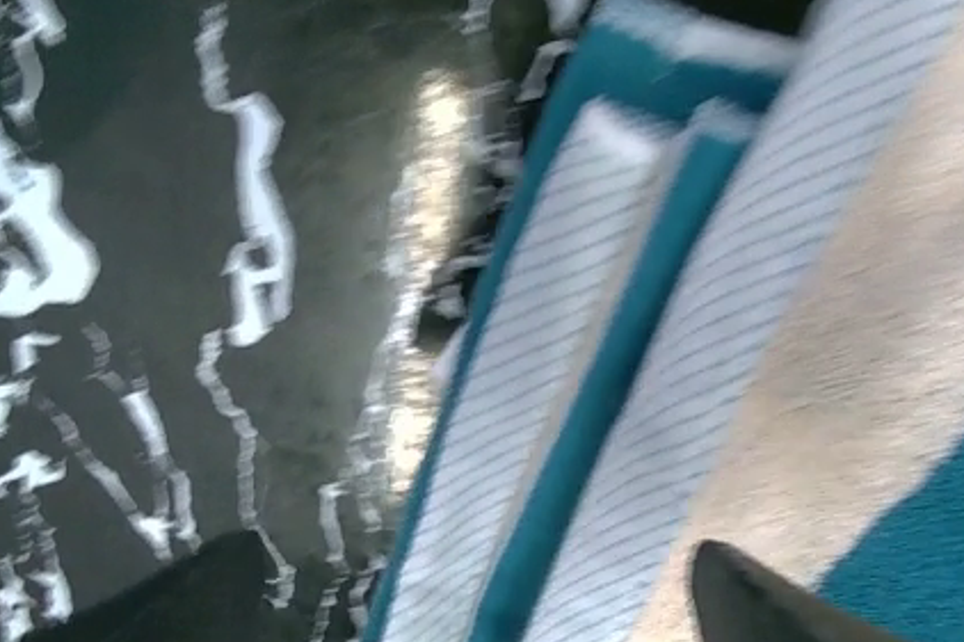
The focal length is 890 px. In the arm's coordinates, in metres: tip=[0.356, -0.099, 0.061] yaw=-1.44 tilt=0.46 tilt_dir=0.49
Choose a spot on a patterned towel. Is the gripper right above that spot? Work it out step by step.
Patterned towel: pixel (652, 60)
Spot straight below the gripper: (506, 488)
Gap right in the picture ≈ 0.021 m
Gap up in the picture ≈ 0.078 m
Picture right, in the arm's axes = (cos(yaw), sin(yaw)) = (cos(-1.44), sin(-1.44)) = (0.130, -0.991)
Picture up, in the arm's axes = (-sin(yaw), cos(yaw)) = (0.991, 0.130)
Move = gap right × picture right + gap up × picture up = 0.021 × (0.130, -0.991) + 0.078 × (0.991, 0.130) = (0.080, -0.011) m
New position = tip + move = (0.356, -0.099) + (0.080, -0.011) = (0.436, -0.110) m
Length of the move = √(0.080² + (-0.011)²) = 0.081 m
Lined up (within 0.02 m)? 0.081 ≥ 0.02, so no
